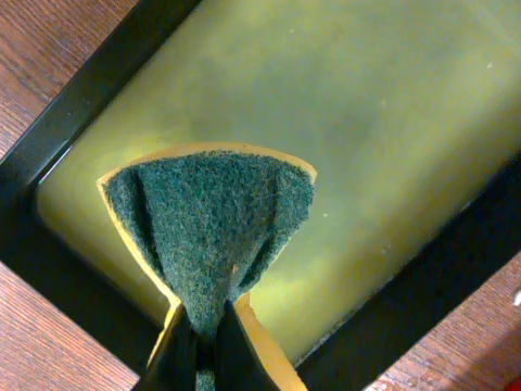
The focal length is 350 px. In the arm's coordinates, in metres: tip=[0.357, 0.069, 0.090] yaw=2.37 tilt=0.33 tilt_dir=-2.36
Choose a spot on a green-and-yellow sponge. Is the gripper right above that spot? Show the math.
Green-and-yellow sponge: pixel (208, 218)
Spot straight below the gripper: (206, 235)
Gap right in the image ≈ 0.001 m
Gap up in the image ≈ 0.029 m
Image right, in the arm's axes = (cos(yaw), sin(yaw)) = (cos(2.37), sin(2.37)) = (-0.717, 0.697)
Image up, in the arm's axes = (-sin(yaw), cos(yaw)) = (-0.697, -0.717)
Move = gap right · image right + gap up · image up = 0.001 · (-0.717, 0.697) + 0.029 · (-0.697, -0.717) = (-0.021, -0.020) m
Target = tip + move = (0.357, 0.069) + (-0.021, -0.020) = (0.336, 0.049) m
Distance to move = √((-0.021)² + (-0.020)²) = 0.029 m
Lined up (within 0.02 m)? 0.029 ≥ 0.02, so no
